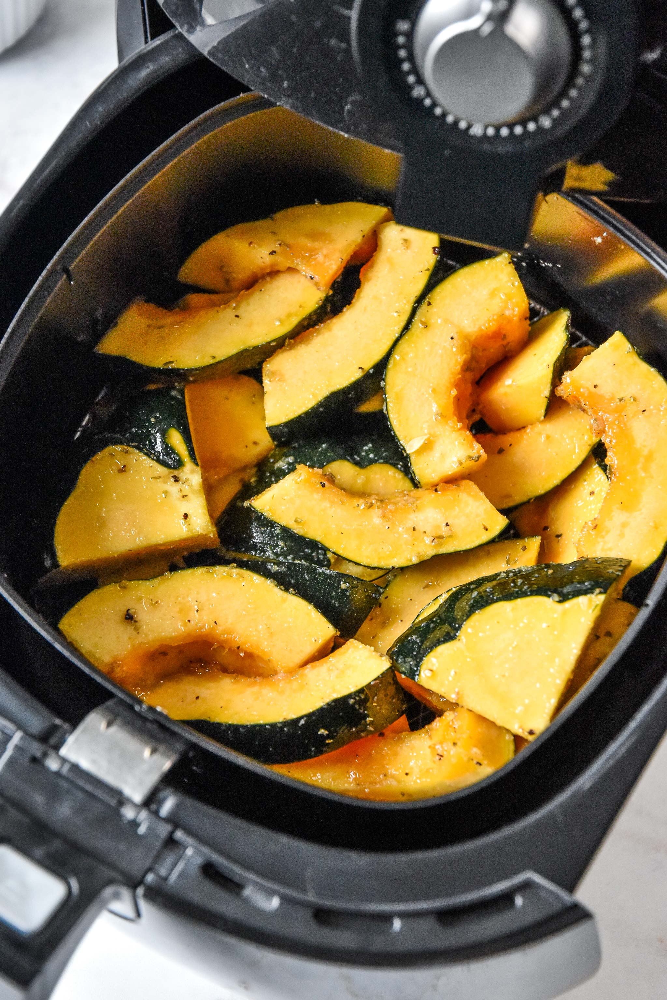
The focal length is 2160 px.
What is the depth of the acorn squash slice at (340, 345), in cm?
71.2
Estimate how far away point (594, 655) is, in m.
0.667
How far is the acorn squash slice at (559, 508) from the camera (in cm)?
70.4
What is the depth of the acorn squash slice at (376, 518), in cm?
69.5
